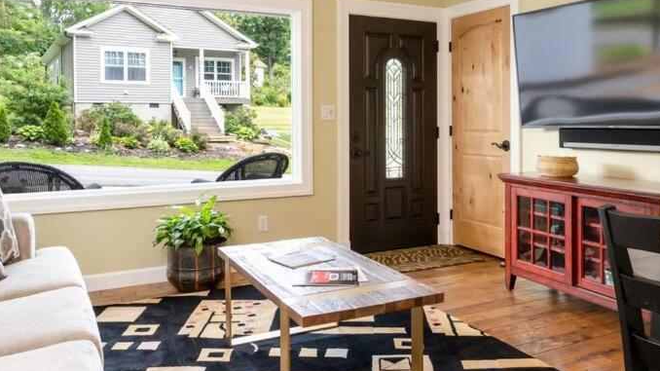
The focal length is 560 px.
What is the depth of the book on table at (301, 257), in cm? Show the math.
Opposite edges: (266, 256), (335, 259)
True size ≈ 32.4 cm
Apparent size = √((335 − 266)² + (259 − 256)²) = 69 px
Depth = focal length × true size ÷ apparent size = 560 × 32.4 ÷ 69 = 263.0 cm
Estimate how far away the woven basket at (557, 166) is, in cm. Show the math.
Opposite edges: (536, 166), (578, 166)
True size ≈ 27.2 cm
Apparent size = 578 − 536 = 42 px
Depth = focal length × true size ÷ apparent size = 560 × 27.2 ÷ 42 = 362.7 cm
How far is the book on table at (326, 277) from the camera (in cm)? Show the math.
Opposite edges: (295, 277), (359, 277)
True size ≈ 26.6 cm
Apparent size = 359 − 295 = 64 px
Depth = focal length × true size ÷ apparent size = 560 × 26.6 ÷ 64 = 232.8 cm
